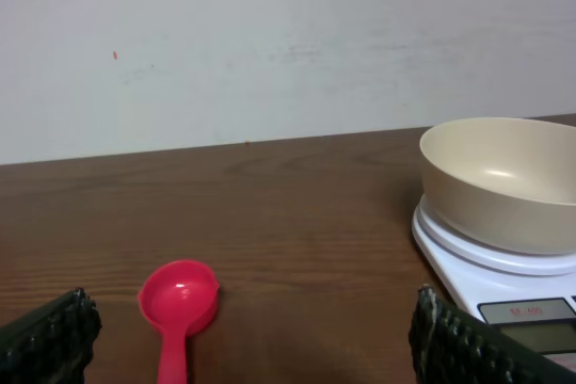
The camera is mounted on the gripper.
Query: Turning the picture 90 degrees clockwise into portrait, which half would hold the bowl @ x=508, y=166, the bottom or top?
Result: bottom
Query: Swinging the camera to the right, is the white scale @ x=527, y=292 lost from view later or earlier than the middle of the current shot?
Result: later
